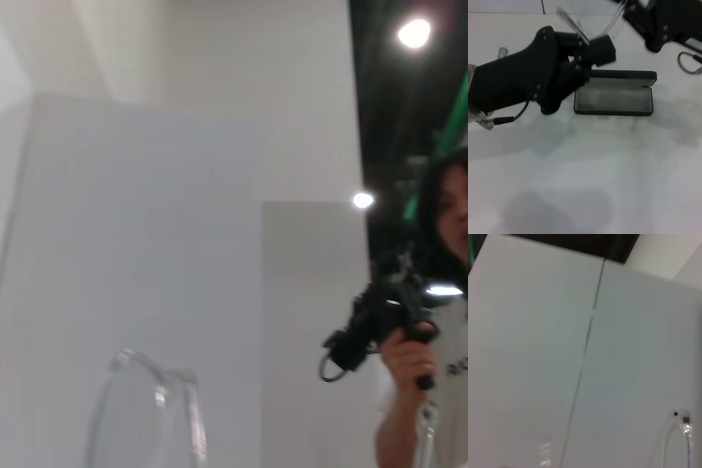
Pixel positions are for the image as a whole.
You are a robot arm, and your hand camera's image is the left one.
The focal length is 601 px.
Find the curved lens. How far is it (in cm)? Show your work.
Pixel: (140, 417)
Opposite edges: (92, 412), (201, 412)
Size in the image = 201 - 92 = 109 px
True size ≈ 14.7 cm
Depth = focal length · true size / size in the image = 601 · 14.7 / 109 = 81.1 cm
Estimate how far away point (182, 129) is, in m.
1.08
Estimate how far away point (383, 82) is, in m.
4.30
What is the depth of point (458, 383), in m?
1.06
